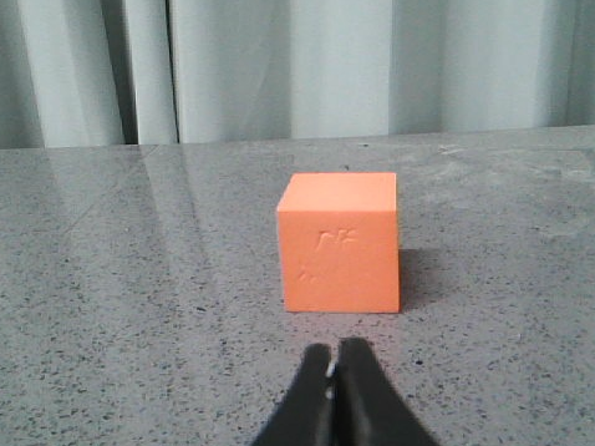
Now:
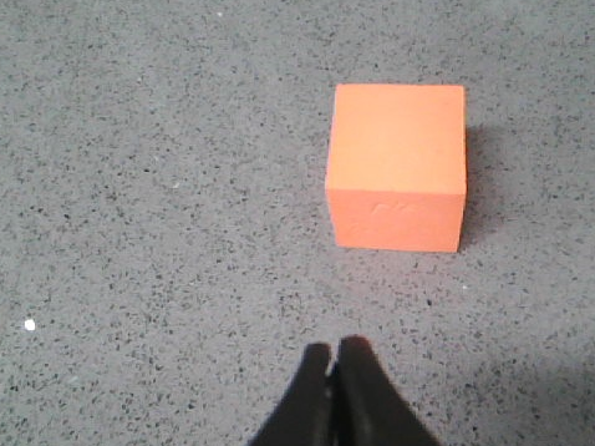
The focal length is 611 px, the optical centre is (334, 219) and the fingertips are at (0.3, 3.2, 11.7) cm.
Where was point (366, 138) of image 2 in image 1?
[314, 190]
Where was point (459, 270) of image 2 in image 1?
[402, 324]
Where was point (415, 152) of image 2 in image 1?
[354, 195]
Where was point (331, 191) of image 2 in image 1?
[280, 216]
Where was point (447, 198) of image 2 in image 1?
[383, 217]
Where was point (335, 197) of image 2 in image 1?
[284, 223]
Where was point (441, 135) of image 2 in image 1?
[376, 189]
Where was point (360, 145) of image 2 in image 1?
[309, 193]
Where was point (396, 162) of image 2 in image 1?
[338, 199]
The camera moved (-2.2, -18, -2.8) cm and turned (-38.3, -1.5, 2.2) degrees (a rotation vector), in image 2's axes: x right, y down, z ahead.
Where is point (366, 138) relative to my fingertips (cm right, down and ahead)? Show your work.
Same point in image 1: (314, 190)
Lens distortion: small
Without the rotation = (314, 190) rotated by (38.3, 1.5, -2.2) degrees = (316, -311)
Disparity in y = -311 - 138 = -449 px
Pixels from centre = -311 - 219 = -530 px
Depth = (focal length · move down - pixels from centre · move ahead) / disparity = (611 · (-18) - (-530) · (-2.8)) / (-449) = (-10998 - 1484) / (-449) = -12482 / (-449) = 27.8 cm
Right of the camera = (x - centre x) · depth / focal length = (366 - 334) · 27.8 / 611 = 1.5 cm
Down from the camera = (y - centre y) · depth / focal length = (138 - 219) · 27.8 / 611 = -3.7 cm
From the fingertips = (right, down, depth) - fingertips = (1.5, -3.7, 27.8) - (0.3, 3.2, 11.7) = (1.2, -6.9, 16.1) cm
Between the fingers? no
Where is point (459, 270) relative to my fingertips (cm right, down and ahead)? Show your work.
Same point in image 1: (402, 324)
Lens distortion: small
Without the rotation = (402, 324) rotated by (38.3, 1.5, -2.2) degrees = (424, -117)
Disparity in y = -117 - 270 = -387 px
Pixels from centre = -117 - 219 = -336 px
Depth = (focal length · move down - pixels from centre · move ahead) / disparity = (611 · (-18) - (-336) · (-2.8)) / (-387) = (-10998 - 940.8) / (-387) = -11938.8 / (-387) = 30.8 cm
Right of the camera = (x - centre x) · depth / focal length = (459 - 334) · 30.8 / 611 = 6.3 cm
Down from the camera = (y - centre y) · depth / focal length = (270 - 219) · 30.8 / 611 = 2.6 cm
From the fingertips = (right, down, depth) - fingertips = (6.3, 2.6, 30.8) - (0.3, 3.2, 11.7) = (6.0, -0.6, 19.1) cm
Between the fingers? no
